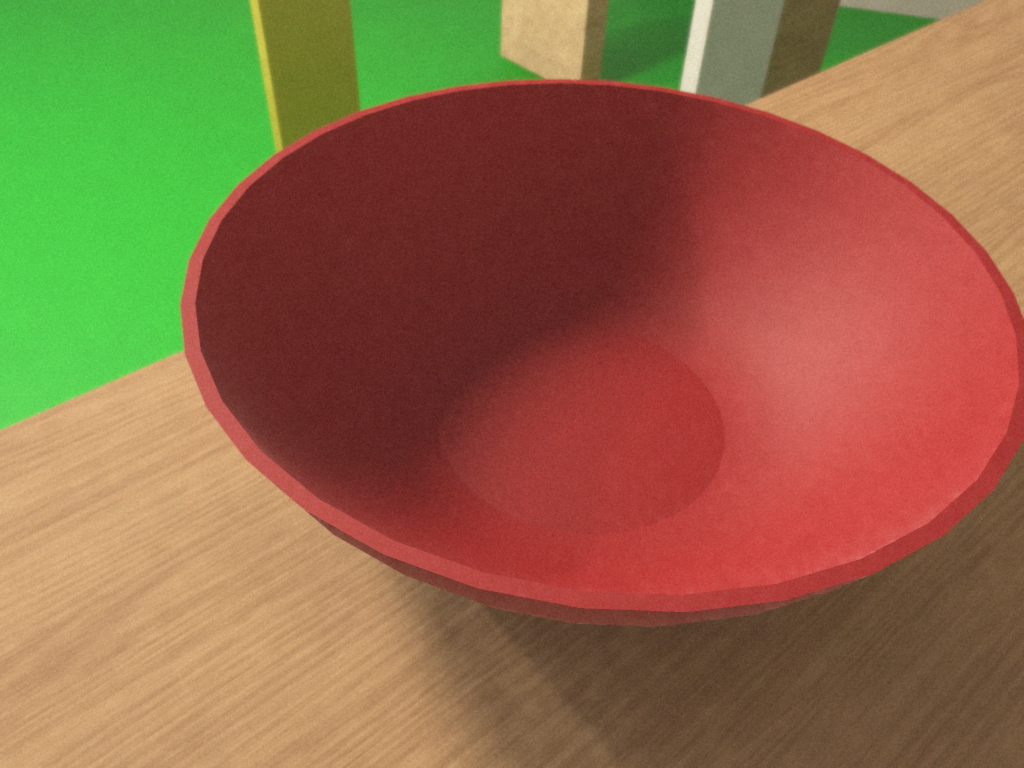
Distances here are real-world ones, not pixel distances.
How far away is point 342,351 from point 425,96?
3.20 inches

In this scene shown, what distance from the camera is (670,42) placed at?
2.30 m

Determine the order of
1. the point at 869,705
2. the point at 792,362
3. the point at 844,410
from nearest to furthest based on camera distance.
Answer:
the point at 869,705 < the point at 844,410 < the point at 792,362

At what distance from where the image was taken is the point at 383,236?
24.8 cm

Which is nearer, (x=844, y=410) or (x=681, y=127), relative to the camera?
(x=844, y=410)

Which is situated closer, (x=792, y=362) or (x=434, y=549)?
(x=434, y=549)

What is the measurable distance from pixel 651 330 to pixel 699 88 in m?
1.46

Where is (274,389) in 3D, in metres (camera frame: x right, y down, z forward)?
(-0.054, 0.001, 0.195)

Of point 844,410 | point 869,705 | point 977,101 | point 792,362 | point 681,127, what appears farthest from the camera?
point 977,101

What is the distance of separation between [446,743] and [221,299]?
10.7cm

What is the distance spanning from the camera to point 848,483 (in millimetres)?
195

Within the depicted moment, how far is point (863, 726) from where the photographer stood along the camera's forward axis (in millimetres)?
177

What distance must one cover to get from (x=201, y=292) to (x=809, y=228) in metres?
0.17

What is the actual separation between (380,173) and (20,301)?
4.649 ft

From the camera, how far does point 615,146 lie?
26.5cm

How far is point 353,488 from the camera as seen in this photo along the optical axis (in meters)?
0.19

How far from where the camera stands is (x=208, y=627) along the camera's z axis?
0.616 ft

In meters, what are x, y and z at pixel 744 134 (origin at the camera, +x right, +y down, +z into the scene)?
(0.069, -0.074, 0.252)

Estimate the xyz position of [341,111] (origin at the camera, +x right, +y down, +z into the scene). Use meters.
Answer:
(-0.332, -0.530, 1.664)

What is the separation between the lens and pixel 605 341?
0.26 meters

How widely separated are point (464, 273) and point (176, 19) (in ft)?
7.90

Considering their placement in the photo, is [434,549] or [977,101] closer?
[434,549]

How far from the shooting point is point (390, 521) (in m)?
0.18
